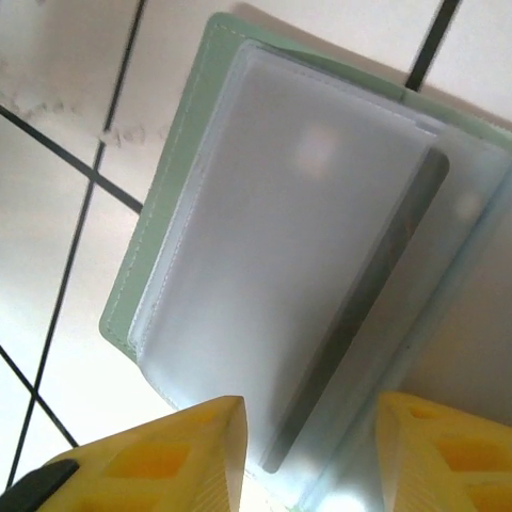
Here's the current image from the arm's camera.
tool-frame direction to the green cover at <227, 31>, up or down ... up
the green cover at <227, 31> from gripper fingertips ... 4.1 in
